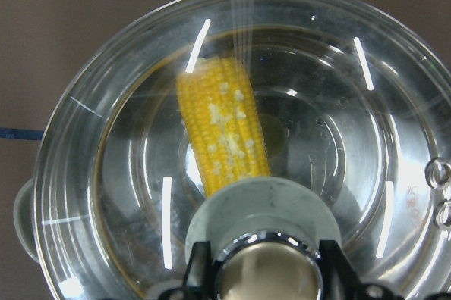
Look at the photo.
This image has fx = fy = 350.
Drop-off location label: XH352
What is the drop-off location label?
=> XH352
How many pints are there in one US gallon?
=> There are 8 pints in one US gallon.
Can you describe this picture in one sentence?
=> A piece of yellow corn is seen with a round, shiny piece of cookware that has a clear, glassy surface, with part of a gripper at the bottom edge.
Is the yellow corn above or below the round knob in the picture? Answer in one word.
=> Above
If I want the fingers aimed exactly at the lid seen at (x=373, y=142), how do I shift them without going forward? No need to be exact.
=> right by 0.09 metres, up by 0.04 metres
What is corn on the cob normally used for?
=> Eating as food
